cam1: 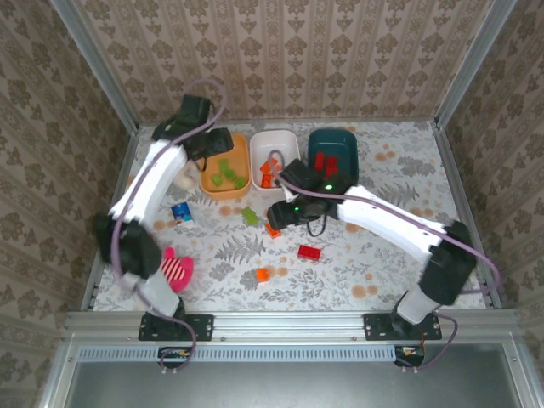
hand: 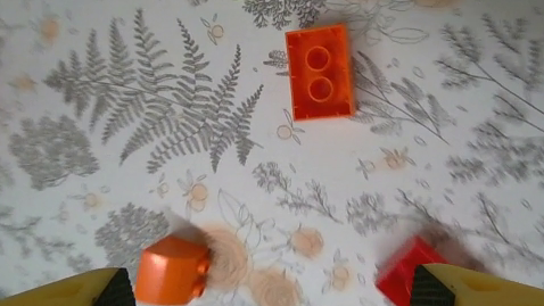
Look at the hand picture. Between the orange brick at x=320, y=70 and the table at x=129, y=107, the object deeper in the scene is the table.
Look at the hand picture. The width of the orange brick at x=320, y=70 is 3 cm.
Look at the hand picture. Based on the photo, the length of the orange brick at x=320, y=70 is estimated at 5 cm.
